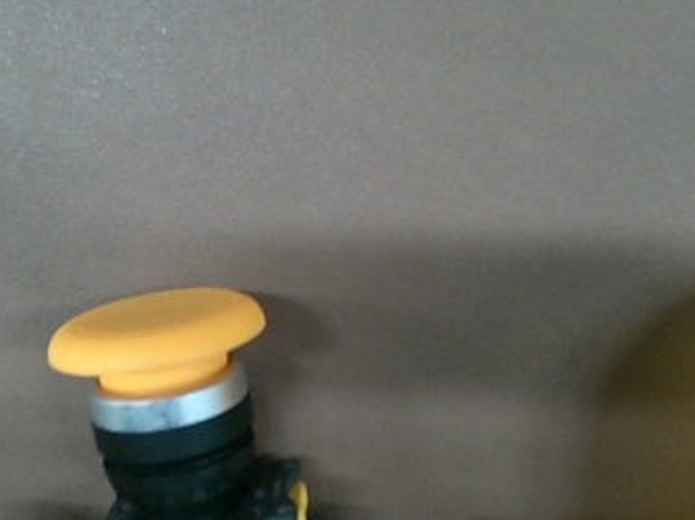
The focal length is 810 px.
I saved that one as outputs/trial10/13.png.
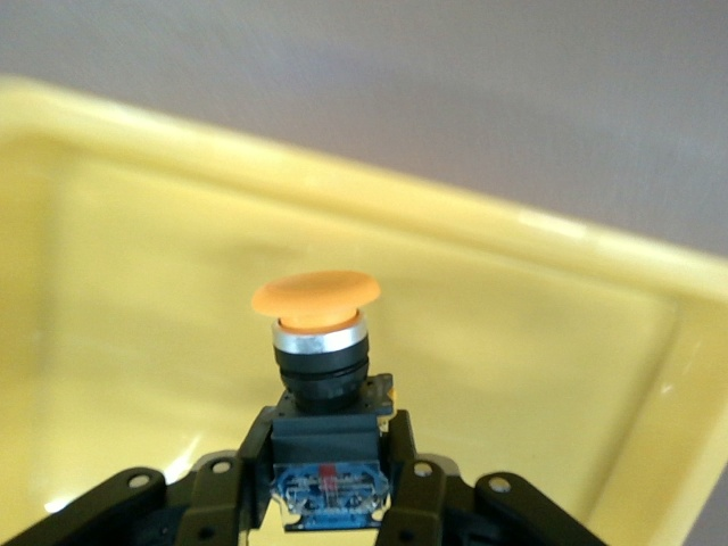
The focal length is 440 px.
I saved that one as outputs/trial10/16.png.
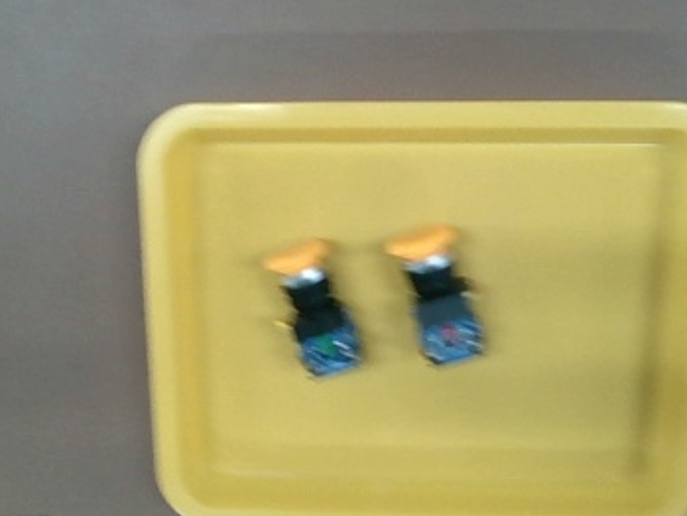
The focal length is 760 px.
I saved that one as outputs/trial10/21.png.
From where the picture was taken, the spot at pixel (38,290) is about 48 cm away.
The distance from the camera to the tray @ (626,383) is 47 cm.
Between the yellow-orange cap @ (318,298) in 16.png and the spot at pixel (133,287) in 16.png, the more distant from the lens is the spot at pixel (133,287) in 16.png.
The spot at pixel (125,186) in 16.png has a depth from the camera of 18 cm.
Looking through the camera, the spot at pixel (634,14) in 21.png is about 43 cm away.
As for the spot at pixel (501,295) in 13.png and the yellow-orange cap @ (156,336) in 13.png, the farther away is the spot at pixel (501,295) in 13.png.
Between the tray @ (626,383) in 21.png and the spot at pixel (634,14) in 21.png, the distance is 22 cm.
